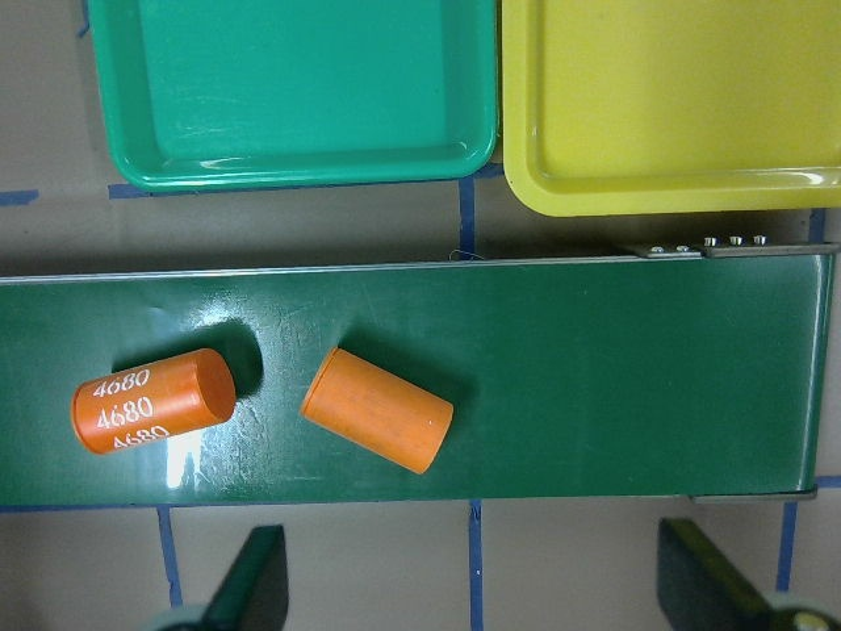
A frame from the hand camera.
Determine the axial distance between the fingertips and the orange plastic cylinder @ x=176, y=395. 19.1 centimetres
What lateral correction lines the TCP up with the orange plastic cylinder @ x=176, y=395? left: 15.4 centimetres
